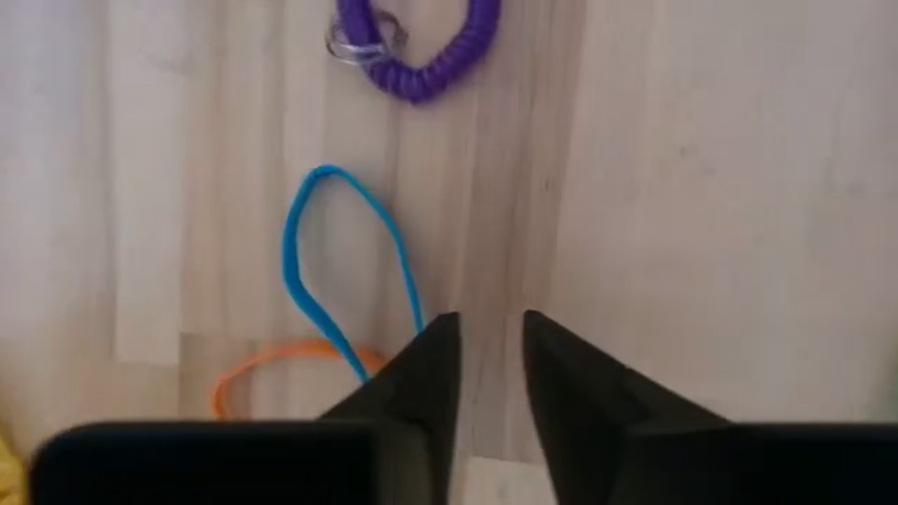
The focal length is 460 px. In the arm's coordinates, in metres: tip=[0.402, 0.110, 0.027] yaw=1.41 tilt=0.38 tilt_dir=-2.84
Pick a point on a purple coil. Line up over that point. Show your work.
Purple coil: pixel (416, 84)
Going straight down, the gripper lands at: (502, 319)
Error right in the picture ≈ -0.023 m
Error up in the picture ≈ 0.066 m
Picture right, in the arm's axes = (cos(yaw), sin(yaw)) = (cos(1.41), sin(1.41)) = (0.160, 0.987)
Picture up, in the arm's axes = (-sin(yaw), cos(yaw)) = (-0.987, 0.160)
Move = error right × picture right + error up × picture up = -0.023 × (0.160, 0.987) + 0.066 × (-0.987, 0.160) = (-0.069, -0.012) m
Target = tip + move = (0.402, 0.110) + (-0.069, -0.012) = (0.333, 0.098) m
Length of the move = √((-0.069)² + (-0.012)²) = 0.070 m
Lined up already (within 0.02 m)? 0.070 ≥ 0.02, so no
